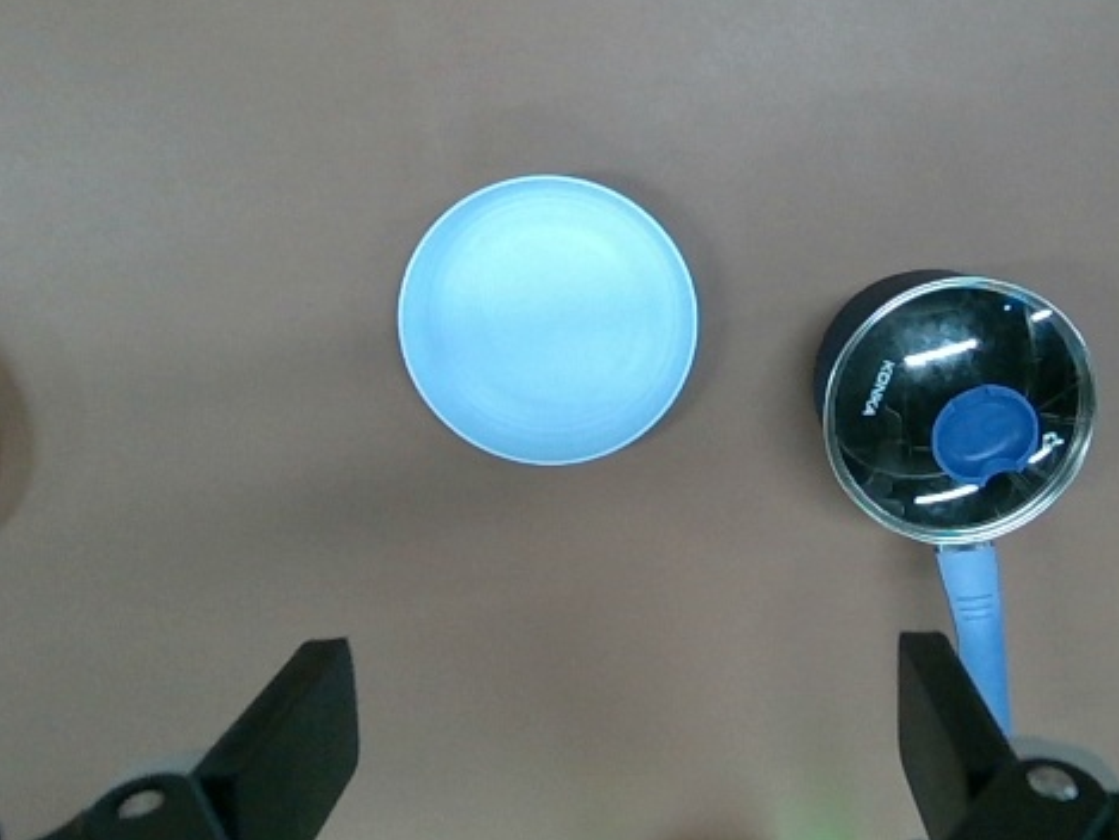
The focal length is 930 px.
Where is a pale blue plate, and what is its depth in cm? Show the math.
Position in the image: (552, 320)
Edge pixels: (397, 319), (697, 319)
Span in pixels = 697 - 397 = 300 px
Real span ≈ 20.0 cm
Depth = focal length × real span / span in pixels = 930 × 20.0 / 300 = 62.0 cm
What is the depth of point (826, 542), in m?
0.67
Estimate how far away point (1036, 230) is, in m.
0.64
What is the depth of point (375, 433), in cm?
65.4
